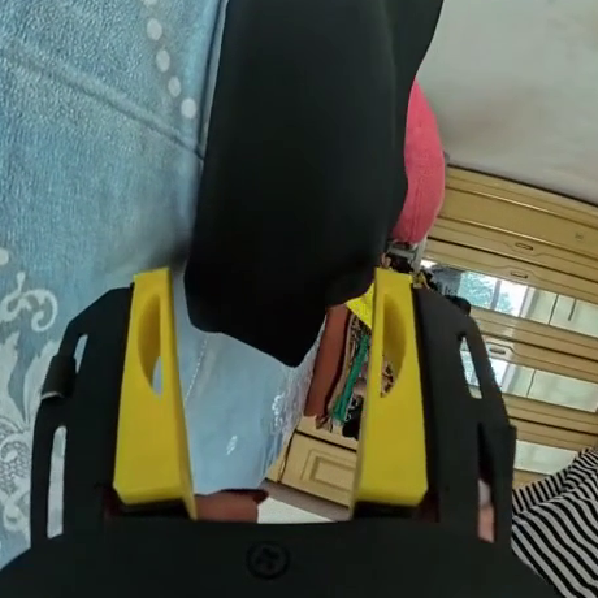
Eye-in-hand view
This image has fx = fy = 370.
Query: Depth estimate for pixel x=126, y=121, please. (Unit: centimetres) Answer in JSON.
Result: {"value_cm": 10.0}
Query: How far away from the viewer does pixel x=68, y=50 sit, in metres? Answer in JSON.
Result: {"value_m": 0.070}
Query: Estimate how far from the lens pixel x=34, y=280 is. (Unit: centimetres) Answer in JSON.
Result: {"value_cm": 8.6}
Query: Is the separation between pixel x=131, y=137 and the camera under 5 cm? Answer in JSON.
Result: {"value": false}
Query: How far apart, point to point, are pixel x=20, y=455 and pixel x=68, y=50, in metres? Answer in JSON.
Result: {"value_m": 0.127}
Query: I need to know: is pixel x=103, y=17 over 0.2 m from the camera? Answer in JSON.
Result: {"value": false}
